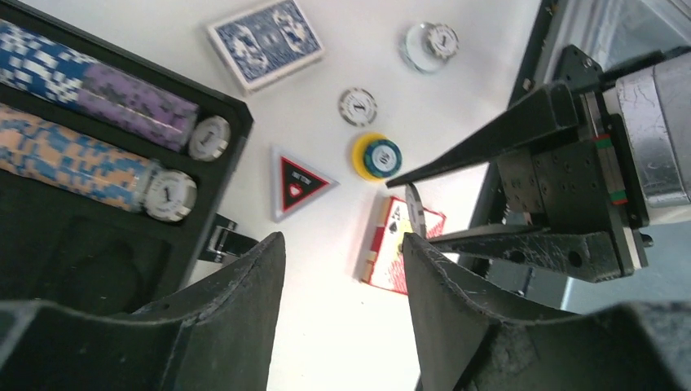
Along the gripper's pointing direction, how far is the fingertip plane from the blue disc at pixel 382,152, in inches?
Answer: About 7.1 in.
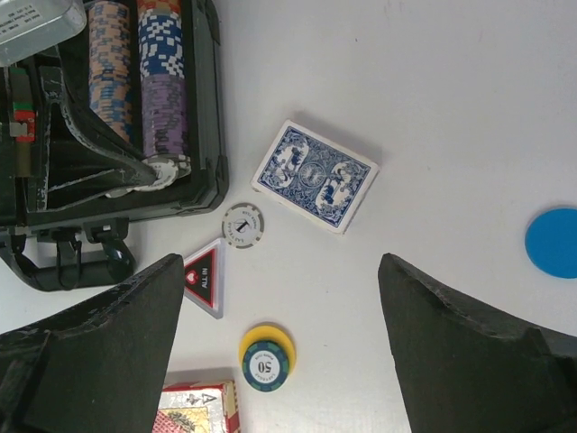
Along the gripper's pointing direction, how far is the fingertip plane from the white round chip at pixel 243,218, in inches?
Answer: About 5.5 in.
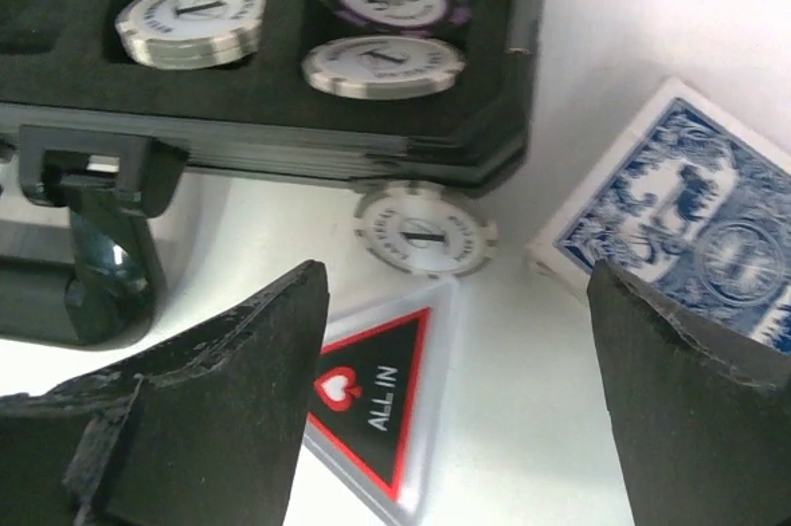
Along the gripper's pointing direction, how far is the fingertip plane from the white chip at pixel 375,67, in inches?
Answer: About 1.2 in.
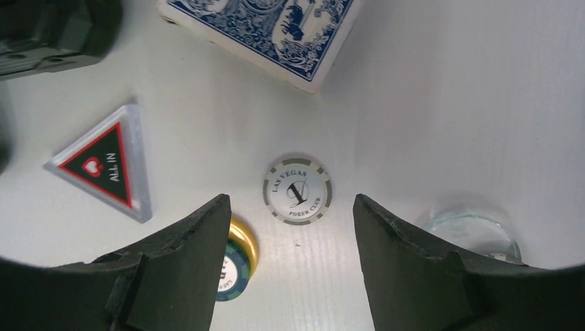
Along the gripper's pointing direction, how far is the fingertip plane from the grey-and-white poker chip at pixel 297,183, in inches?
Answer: About 0.8 in.
